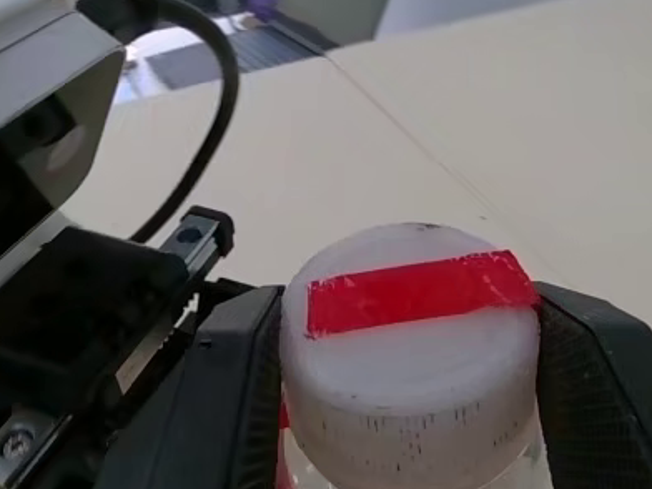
Query: Report the depth value at pixel (60, 481). Report lengths in cm.
Result: ~11.5 centimetres
Query: Less than 3 centimetres from the camera: is that where pixel (276, 408) is?
Result: no
Query: Compute the depth of pixel (519, 280) in camera coordinates. Report lengths in cm.
Result: ~9.2 centimetres
